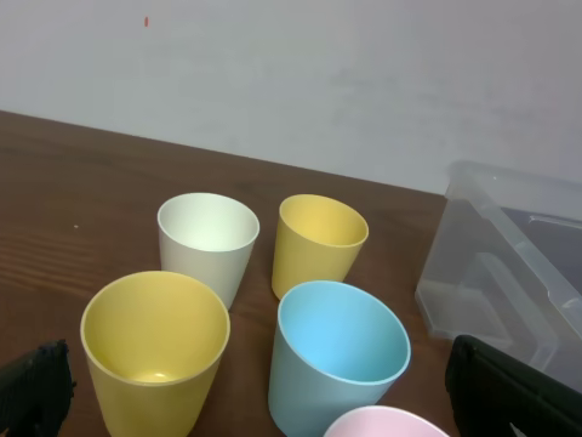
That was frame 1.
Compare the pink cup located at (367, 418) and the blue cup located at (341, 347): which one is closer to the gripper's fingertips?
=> pink cup
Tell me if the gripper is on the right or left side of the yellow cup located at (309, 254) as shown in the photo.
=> left
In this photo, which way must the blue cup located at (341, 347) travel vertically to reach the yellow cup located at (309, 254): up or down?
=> up
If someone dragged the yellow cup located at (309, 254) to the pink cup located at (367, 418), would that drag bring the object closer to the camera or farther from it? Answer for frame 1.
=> closer
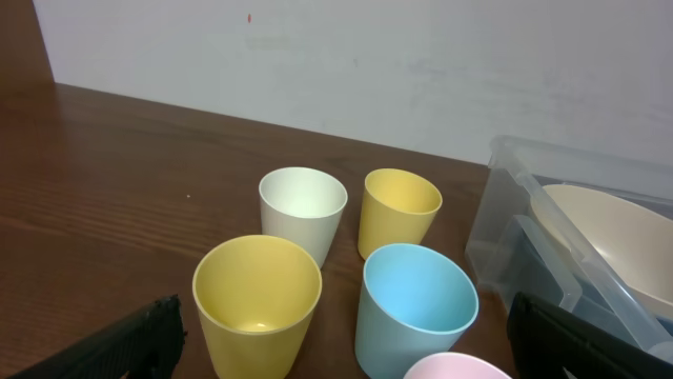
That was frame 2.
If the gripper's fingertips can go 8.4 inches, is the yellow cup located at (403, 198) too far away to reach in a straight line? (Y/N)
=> Y
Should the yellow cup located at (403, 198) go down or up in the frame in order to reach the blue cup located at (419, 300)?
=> down
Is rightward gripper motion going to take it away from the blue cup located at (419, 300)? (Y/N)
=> N
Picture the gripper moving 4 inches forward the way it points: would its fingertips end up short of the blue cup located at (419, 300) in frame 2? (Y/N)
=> Y
